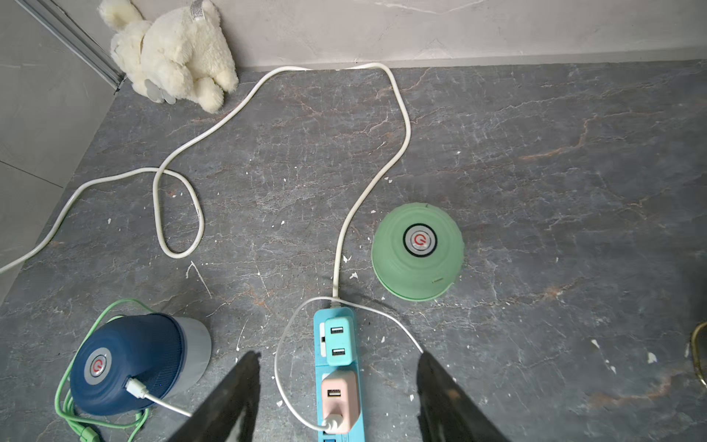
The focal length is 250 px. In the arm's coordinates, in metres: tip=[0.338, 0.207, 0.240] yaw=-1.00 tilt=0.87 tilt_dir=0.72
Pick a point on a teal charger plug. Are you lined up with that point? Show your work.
Teal charger plug: pixel (340, 341)
Where the gripper would land if lowered straight down: (373, 342)
Offset right in the picture ≈ -0.028 m
Offset up in the picture ≈ 0.003 m
Picture right, in the arm's axes = (cos(yaw), sin(yaw)) = (cos(-1.00), sin(-1.00)) = (0.540, -0.841)
Picture up, in the arm's axes = (-sin(yaw), cos(yaw)) = (0.841, 0.540)
Move = offset right · picture right + offset up · picture up = -0.028 · (0.540, -0.841) + 0.003 · (0.841, 0.540) = (-0.013, 0.025) m
New position = tip + move = (0.338, 0.207) + (-0.013, 0.025) = (0.325, 0.232) m
Length of the move = √((-0.013)² + 0.025²) = 0.028 m
Lined up (within 0.02 m)? 0.028 ≥ 0.02, so no
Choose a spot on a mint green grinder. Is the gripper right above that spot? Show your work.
Mint green grinder: pixel (418, 243)
Where the gripper would land if lowered straight down: (373, 342)
Offset right in the picture ≈ 0.048 m
Offset up in the picture ≈ 0.078 m
Picture right, in the arm's axes = (cos(yaw), sin(yaw)) = (cos(-1.00), sin(-1.00)) = (0.540, -0.841)
Picture up, in the arm's axes = (-sin(yaw), cos(yaw)) = (0.841, 0.540)
Move = offset right · picture right + offset up · picture up = 0.048 · (0.540, -0.841) + 0.078 · (0.841, 0.540) = (0.092, 0.002) m
New position = tip + move = (0.338, 0.207) + (0.092, 0.002) = (0.430, 0.209) m
Length of the move = √(0.092² + 0.002²) = 0.092 m
Lined up (within 0.02 m)? 0.092 ≥ 0.02, so no
